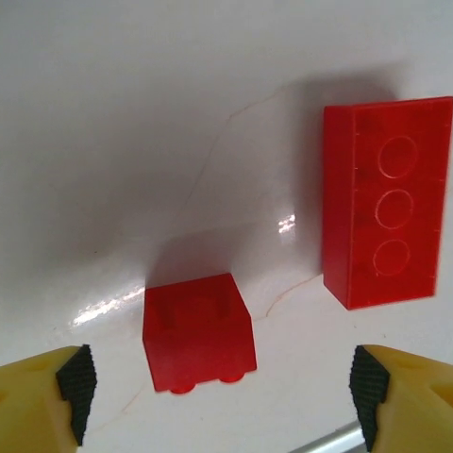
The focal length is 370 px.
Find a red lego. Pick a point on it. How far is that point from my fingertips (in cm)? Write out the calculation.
Where the fingertips would meet: pixel (220, 364), depth ≈ 9.4 cm
Red lego: pixel (385, 150), depth ≈ 10.8 cm
Forward = object depth - fingertip depth = 10.8 - 9.4 = 1.4 cm
Right of the fingertips ≈ 4.8 cm
Down from the fingertips ≈ -5.7 cm
Total distance = √(forward² + right² + down²) = √(1.4² + 4.8² + (-5.7)²) = 7.6 cm
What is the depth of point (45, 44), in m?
0.105
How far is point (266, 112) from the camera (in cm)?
12.0
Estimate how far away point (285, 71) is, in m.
0.118
